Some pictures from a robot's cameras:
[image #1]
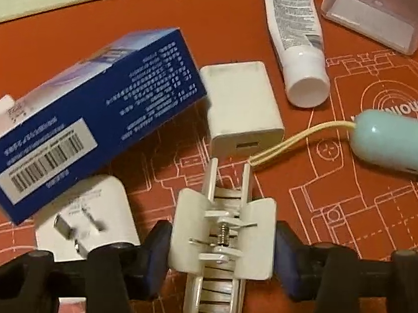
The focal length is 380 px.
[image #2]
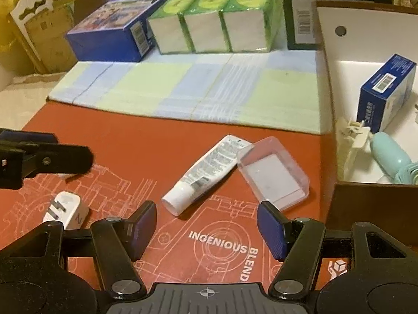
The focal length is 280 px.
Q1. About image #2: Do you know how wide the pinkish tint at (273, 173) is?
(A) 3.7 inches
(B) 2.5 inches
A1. B

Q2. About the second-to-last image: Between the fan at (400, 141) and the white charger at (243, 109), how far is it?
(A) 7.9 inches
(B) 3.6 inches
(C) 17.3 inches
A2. B

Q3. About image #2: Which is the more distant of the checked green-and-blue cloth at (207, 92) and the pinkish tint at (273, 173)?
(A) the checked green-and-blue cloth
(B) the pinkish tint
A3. A

